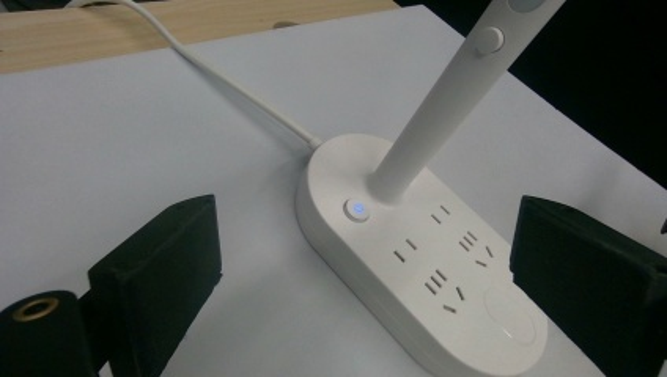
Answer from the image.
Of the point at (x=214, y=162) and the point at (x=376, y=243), the point at (x=376, y=243) is higher.
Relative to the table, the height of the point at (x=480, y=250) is 0.031 m.
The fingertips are 0.101 m off the table.
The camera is 0.187 m above the table.
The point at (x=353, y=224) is 0.031 m above the table.
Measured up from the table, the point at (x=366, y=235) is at 0.030 m.
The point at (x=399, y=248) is 0.031 m above the table.
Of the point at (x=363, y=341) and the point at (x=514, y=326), the point at (x=514, y=326) is higher.
